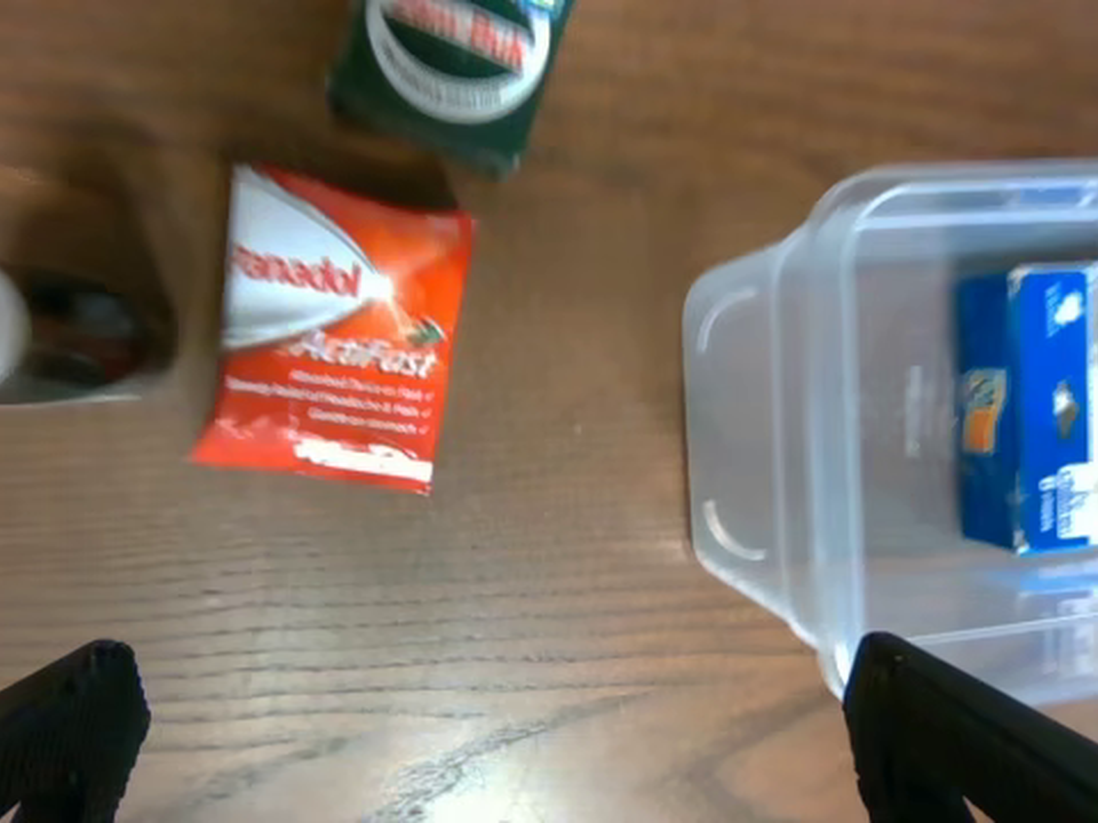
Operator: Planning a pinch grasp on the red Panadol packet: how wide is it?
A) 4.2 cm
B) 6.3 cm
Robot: B
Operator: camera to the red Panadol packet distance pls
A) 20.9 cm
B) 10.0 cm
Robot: A
